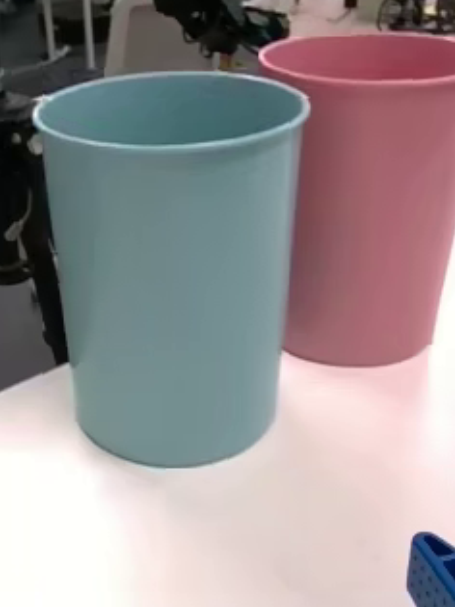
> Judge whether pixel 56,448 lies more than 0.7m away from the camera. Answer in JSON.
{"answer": false}
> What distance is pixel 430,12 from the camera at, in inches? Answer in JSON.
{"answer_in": 93.6}
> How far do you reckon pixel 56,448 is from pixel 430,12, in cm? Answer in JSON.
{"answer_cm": 220.9}
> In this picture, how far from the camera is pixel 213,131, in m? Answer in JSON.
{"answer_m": 0.533}
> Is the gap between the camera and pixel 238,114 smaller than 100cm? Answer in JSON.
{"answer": true}
